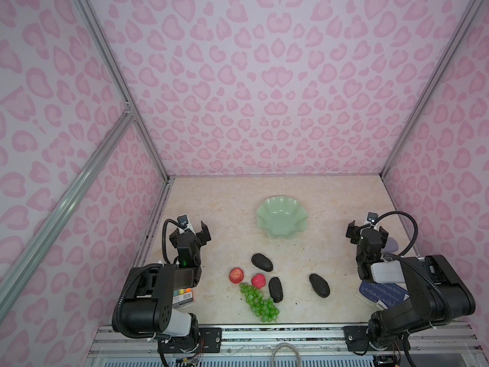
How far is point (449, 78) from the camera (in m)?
0.828
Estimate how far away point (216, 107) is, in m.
0.975
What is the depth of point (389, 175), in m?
1.234
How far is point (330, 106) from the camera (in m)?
0.976
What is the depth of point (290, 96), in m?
0.946
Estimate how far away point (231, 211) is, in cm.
109.4
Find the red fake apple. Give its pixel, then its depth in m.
(236, 275), 0.846 m
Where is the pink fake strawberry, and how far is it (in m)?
(258, 281), 0.830 m
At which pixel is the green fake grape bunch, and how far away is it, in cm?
(265, 309), 76.0 cm
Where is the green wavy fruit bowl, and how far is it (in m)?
(280, 216), 1.055 m
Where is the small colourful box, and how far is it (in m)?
(183, 296), 0.829 m
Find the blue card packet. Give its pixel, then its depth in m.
(385, 295), 0.821 m
